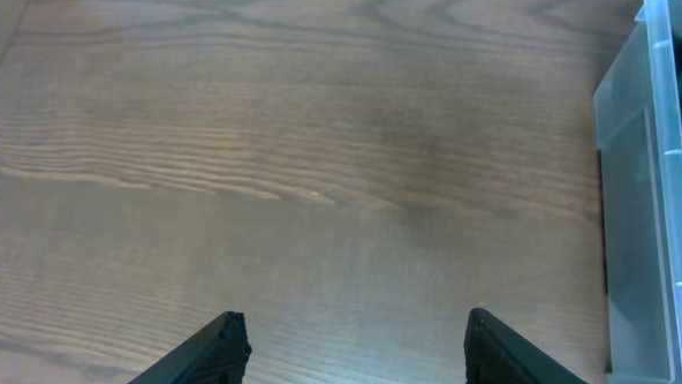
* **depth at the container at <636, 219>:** 10.6 inches.
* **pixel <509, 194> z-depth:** 14.4 inches.
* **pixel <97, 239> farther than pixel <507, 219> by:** 2.6 inches.
